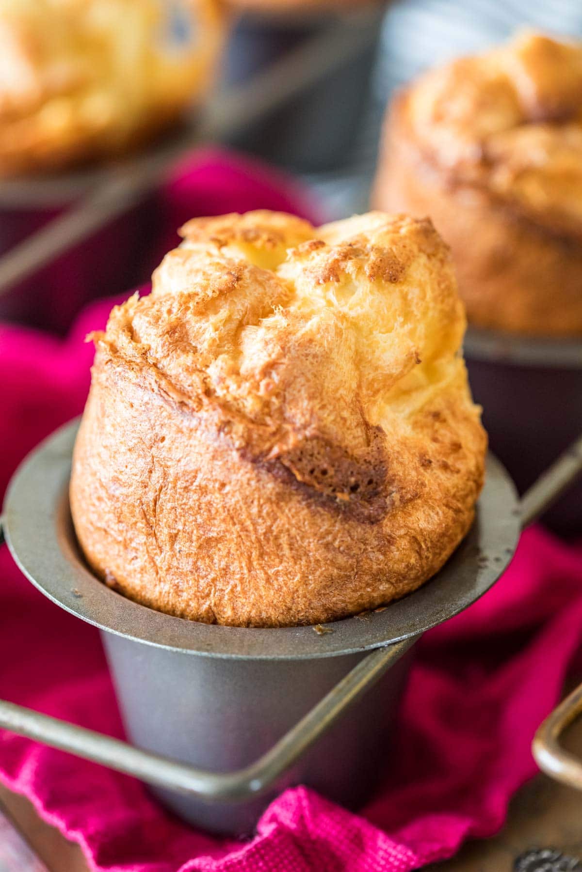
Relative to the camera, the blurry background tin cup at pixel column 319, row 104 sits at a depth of 54.0 cm.
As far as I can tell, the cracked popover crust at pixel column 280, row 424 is 26.7 cm from the camera.
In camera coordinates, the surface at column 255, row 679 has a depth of 27.7 cm.
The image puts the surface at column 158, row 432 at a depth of 27.1 cm.
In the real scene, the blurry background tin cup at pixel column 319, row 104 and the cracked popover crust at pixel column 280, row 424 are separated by 29.7 cm, point to point.
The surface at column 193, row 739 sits 28.7 cm from the camera.
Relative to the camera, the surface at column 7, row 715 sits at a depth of 26.1 cm.
